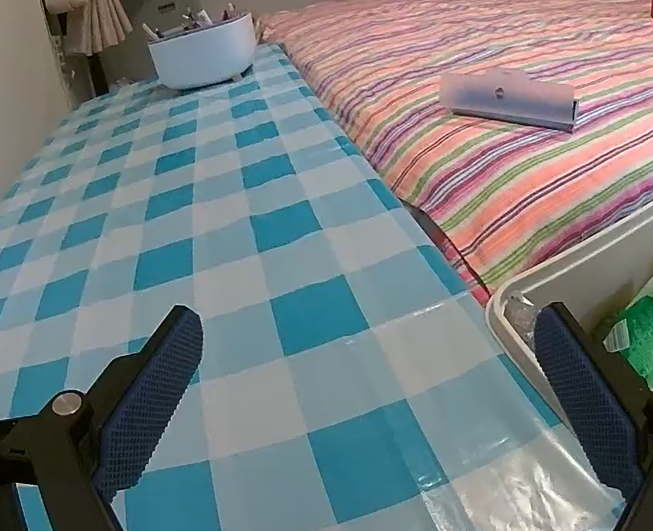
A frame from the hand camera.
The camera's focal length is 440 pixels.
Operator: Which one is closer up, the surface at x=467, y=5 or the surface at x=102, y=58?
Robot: the surface at x=467, y=5
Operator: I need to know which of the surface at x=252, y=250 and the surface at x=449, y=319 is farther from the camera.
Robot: the surface at x=252, y=250
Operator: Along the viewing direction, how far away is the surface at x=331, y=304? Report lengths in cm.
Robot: 29.6 centimeters
